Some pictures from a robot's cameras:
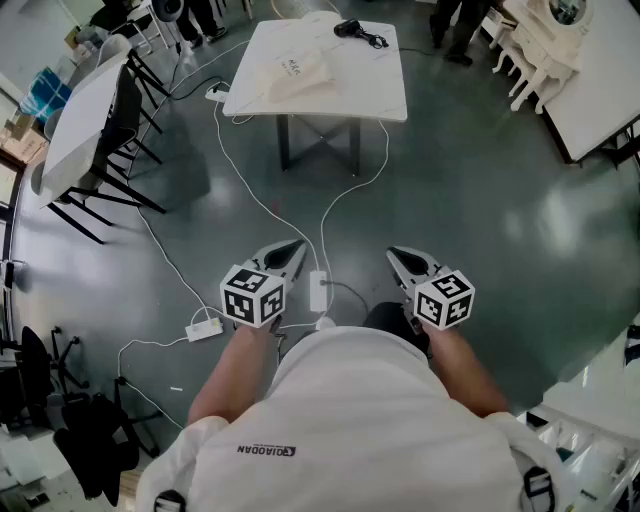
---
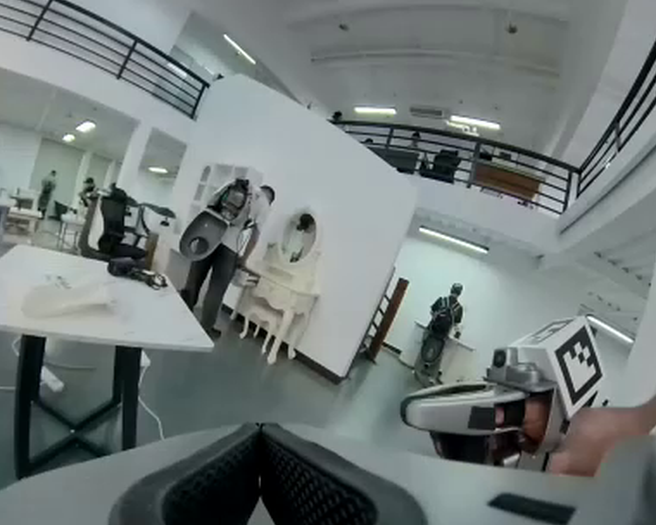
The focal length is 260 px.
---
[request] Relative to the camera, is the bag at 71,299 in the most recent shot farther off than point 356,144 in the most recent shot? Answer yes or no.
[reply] no
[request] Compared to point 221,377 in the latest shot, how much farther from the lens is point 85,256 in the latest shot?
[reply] by 0.9m
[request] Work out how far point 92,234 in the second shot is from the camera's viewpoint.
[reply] Looks like 2.7m.
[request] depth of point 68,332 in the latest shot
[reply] 0.4m from the camera.
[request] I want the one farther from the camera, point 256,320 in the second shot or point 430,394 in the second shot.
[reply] I think point 256,320 in the second shot.
